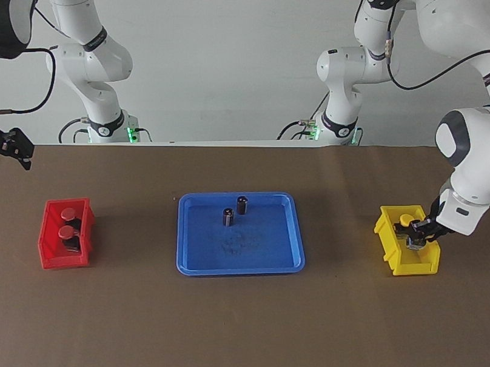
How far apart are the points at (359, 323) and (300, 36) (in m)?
1.256
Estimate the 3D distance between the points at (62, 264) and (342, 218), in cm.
77.7
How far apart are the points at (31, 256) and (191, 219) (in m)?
0.435
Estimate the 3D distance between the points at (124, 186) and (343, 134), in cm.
77.9
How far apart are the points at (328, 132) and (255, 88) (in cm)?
61.2
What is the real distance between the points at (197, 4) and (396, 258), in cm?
121.7
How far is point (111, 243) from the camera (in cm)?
101.8
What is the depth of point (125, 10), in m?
1.485
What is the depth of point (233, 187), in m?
1.141
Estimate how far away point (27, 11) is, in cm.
57.7
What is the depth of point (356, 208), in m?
1.097
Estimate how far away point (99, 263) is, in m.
0.979
